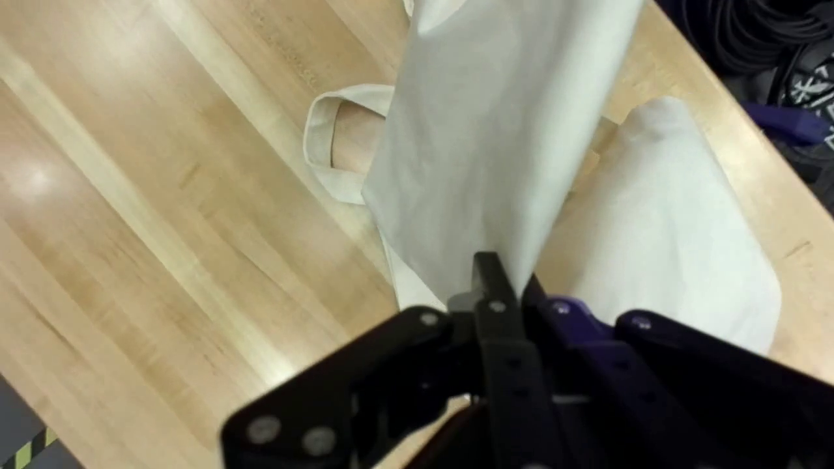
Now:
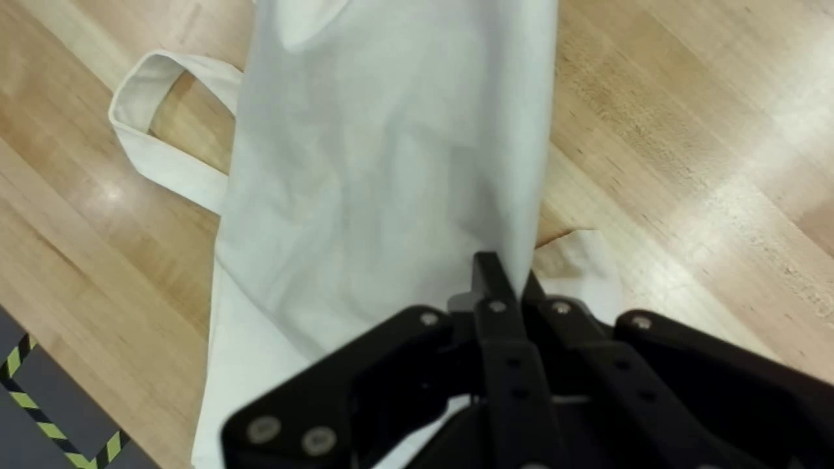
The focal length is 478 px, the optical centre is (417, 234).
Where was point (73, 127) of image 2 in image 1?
[85, 238]
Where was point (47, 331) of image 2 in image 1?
[35, 394]
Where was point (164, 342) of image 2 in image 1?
[138, 413]
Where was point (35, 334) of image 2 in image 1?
[24, 396]
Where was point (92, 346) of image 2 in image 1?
[74, 410]
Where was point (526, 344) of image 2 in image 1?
on the gripper
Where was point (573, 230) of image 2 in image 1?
hidden
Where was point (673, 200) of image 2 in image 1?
hidden
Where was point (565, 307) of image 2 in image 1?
on the gripper
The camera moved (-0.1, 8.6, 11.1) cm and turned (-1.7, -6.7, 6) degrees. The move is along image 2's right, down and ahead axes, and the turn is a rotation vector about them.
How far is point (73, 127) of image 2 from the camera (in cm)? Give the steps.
Match in image 1: (85, 238)
Lens distortion: small
With the camera's turn undone = (85, 238) rotated by (1.7, 6.7, -6) degrees = (163, 254)
Disparity in y = 254 - 127 = 127 px
Pixels from centre = 254 - 234 = 20 px
Depth = (focal length · move down - pixels from centre · move ahead) / disparity = (478 · 8.6 - 20 · 11.1) / 127 = (4110.8 - 222) / 127 = 3888.8 / 127 = 30.6 cm
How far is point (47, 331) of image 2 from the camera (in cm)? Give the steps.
Match in image 1: (35, 394)
Lens distortion: small
With the camera's turn undone = (35, 394) rotated by (1.7, 6.7, -6) degrees = (138, 399)
Disparity in x = 138 - 47 = 91 px
Pixels from centre = 138 - 417 = -279 px
Depth = (focal length · move right - pixels from centre · move ahead) / disparity = (478 · (-0.1) - (-279) · 11.1) / 91 = (-47.8 - (-3096.9)) / 91 = 3049.1 / 91 = 33.5 cm
